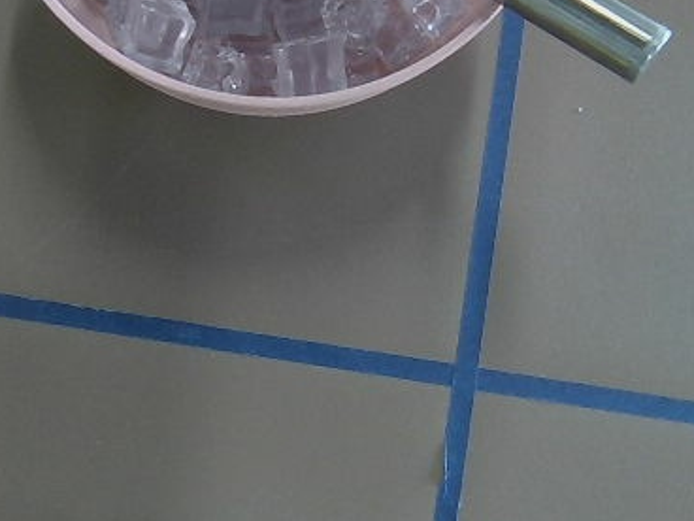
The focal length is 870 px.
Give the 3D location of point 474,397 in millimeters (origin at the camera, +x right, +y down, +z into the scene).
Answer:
(54, 59, 380)

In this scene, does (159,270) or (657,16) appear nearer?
(159,270)

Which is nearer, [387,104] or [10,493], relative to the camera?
[10,493]

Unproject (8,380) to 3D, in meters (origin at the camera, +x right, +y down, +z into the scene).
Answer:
(-0.143, 0.051, 0.357)

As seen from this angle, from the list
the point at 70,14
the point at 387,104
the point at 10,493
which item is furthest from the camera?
the point at 387,104

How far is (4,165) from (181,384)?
4.82 inches

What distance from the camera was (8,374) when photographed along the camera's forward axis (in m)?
0.36

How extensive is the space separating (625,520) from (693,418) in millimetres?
53

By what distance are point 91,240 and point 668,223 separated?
0.25 m

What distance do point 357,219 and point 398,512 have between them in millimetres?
126

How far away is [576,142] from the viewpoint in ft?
1.31

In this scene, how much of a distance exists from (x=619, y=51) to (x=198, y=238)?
0.600 ft

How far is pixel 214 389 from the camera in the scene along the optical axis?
14.46 inches

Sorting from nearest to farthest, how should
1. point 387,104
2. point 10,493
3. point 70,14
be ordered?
point 70,14
point 10,493
point 387,104

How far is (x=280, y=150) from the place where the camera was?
381mm

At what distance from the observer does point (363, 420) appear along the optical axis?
37.4 cm

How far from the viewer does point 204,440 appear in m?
0.36

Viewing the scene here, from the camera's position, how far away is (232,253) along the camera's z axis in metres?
0.37

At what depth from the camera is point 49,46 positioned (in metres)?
0.37

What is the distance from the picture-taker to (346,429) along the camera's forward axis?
14.66 inches

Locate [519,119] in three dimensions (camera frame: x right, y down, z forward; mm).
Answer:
(75, -62, 396)

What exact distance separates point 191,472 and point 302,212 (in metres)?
0.12
